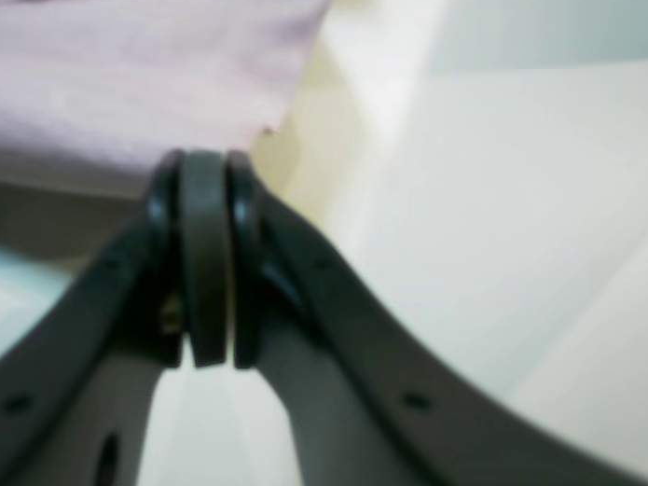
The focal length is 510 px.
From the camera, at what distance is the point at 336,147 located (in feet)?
0.701

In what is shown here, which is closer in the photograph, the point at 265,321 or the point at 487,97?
the point at 265,321

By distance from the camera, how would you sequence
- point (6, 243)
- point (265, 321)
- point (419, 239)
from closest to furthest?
point (265, 321) < point (6, 243) < point (419, 239)

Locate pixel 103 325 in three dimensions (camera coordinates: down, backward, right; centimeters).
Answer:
(1.1, -6.7, -3.0)

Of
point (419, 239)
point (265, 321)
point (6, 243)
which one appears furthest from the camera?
point (419, 239)

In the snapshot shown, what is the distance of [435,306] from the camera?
22.6 cm

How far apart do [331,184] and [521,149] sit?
88 millimetres

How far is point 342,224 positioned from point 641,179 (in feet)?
0.472

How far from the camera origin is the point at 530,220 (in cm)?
24.2

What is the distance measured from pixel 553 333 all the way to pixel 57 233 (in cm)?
21.0

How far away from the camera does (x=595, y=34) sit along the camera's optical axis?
25.8 cm

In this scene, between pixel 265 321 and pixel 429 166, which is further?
pixel 429 166

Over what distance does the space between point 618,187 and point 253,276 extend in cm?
22.0

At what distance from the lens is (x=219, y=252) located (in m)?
0.088

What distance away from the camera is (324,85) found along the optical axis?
0.698ft

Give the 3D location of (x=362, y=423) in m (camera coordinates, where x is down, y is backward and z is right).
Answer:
(0.021, -0.063, 0.004)

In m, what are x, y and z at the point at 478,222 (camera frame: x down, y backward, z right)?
(-0.009, -0.234, 0.063)

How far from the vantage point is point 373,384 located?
63 mm

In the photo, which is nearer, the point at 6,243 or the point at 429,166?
the point at 6,243

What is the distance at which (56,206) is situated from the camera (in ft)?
0.576

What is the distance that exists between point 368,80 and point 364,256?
7.4 cm

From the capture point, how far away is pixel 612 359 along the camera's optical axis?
0.831 feet

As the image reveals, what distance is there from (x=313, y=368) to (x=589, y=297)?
0.208 meters
